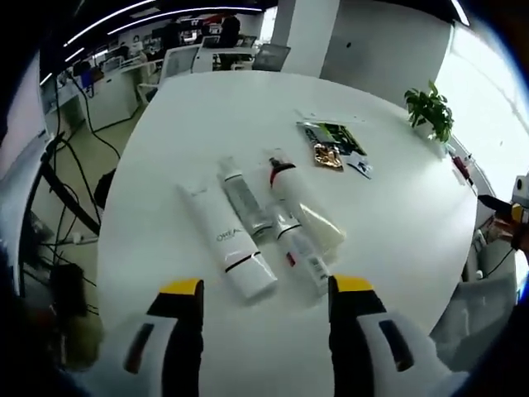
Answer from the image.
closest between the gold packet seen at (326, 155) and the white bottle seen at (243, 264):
white bottle
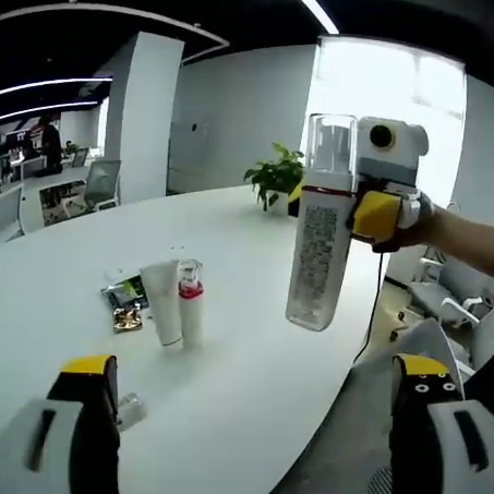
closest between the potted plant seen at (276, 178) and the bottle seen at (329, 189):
bottle
